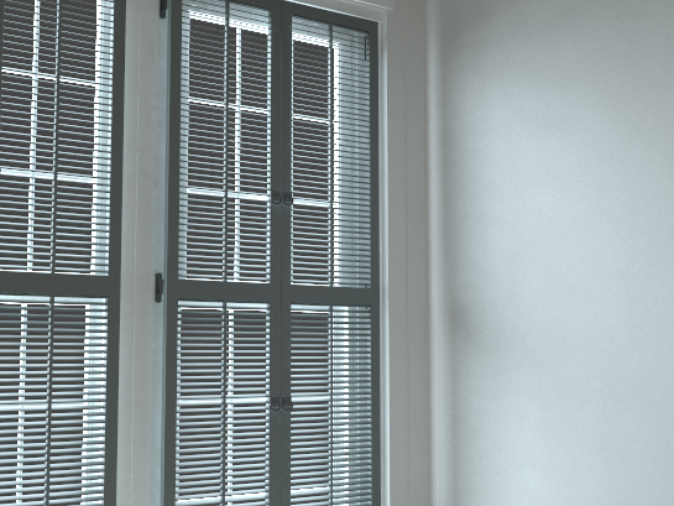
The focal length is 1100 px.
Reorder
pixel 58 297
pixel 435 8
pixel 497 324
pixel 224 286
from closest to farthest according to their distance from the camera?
1. pixel 58 297
2. pixel 224 286
3. pixel 497 324
4. pixel 435 8

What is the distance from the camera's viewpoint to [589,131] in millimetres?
3500

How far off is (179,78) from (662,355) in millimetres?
1673

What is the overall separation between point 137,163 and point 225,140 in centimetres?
31

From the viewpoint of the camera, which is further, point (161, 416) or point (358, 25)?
point (358, 25)

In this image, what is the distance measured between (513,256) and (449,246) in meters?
0.31

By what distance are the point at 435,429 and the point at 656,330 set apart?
38.7 inches

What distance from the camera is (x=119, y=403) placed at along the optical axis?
3266mm

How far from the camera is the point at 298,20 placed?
3.82 metres

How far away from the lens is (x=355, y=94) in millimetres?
3956

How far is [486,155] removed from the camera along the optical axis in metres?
3.84

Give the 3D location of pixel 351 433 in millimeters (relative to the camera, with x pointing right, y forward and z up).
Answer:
(49, 3768, -616)

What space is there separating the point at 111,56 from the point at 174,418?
1.11 m

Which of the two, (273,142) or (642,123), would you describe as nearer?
(642,123)

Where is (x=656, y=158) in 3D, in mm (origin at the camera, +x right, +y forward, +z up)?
(945, 3305, 280)

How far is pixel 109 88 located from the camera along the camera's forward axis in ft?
10.7

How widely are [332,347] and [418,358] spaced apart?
0.42 meters

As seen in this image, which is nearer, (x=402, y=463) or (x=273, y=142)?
(x=273, y=142)

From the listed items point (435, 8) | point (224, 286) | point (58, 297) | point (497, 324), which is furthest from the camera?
point (435, 8)

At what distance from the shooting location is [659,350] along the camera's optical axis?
326 cm

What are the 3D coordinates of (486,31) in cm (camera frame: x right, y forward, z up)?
(52, 387, 78)

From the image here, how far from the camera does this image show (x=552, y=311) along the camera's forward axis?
11.7 feet

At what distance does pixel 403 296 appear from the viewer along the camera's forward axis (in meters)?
3.97
